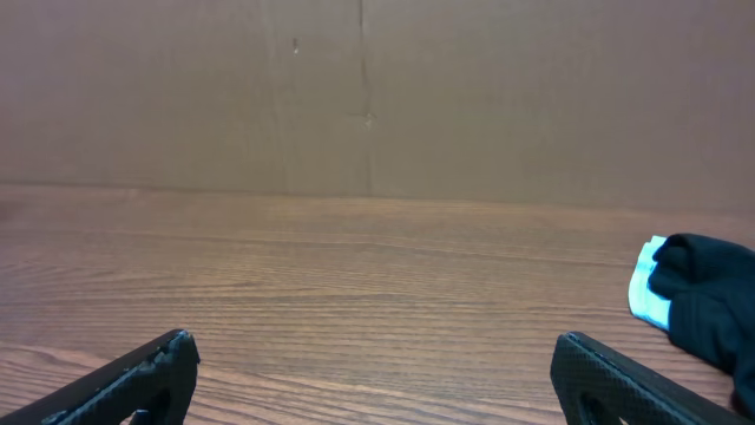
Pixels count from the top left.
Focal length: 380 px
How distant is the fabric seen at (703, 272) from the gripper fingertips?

44.1 centimetres

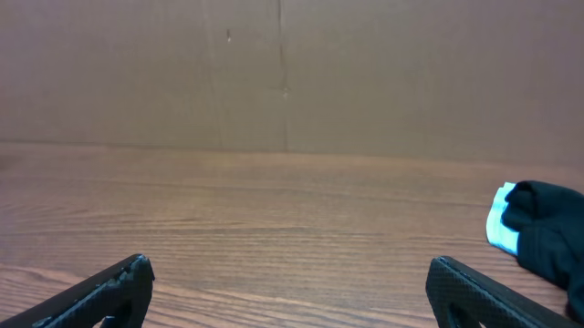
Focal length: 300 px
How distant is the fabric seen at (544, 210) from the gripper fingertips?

44.1 centimetres

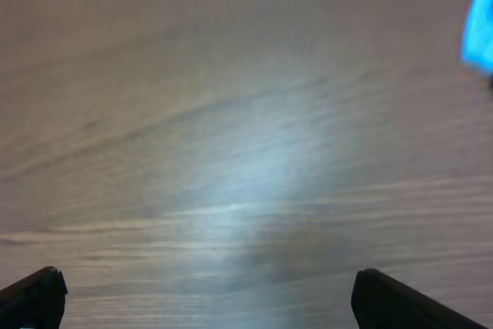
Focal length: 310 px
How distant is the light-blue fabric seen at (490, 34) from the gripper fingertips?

37.5 centimetres

